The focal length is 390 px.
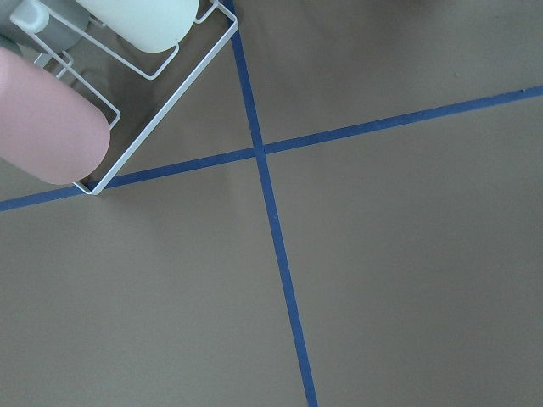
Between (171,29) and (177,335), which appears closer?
(171,29)

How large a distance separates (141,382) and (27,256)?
6.75 inches

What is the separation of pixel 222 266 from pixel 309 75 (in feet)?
0.687

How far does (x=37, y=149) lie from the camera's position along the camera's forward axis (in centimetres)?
28.5

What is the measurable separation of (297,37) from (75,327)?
36.5 centimetres

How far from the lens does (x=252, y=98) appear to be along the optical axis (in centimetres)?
39.5

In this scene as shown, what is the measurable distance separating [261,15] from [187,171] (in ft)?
0.568

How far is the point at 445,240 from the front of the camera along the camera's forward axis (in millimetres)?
385

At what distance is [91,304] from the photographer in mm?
395

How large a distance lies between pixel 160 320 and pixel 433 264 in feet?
0.902

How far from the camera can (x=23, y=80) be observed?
0.839ft

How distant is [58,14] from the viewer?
10.89 inches

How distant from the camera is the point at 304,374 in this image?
387mm

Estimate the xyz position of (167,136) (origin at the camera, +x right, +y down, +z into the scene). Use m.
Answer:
(-0.105, -0.070, 0.397)

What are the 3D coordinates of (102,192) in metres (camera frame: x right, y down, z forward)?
(-0.171, -0.014, 0.397)

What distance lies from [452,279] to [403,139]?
0.145 metres

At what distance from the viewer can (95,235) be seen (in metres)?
0.396

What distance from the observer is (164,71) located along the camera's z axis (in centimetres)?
39.6

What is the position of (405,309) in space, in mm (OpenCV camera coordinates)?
(130, 101, 385)

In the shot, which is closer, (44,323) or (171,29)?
(171,29)
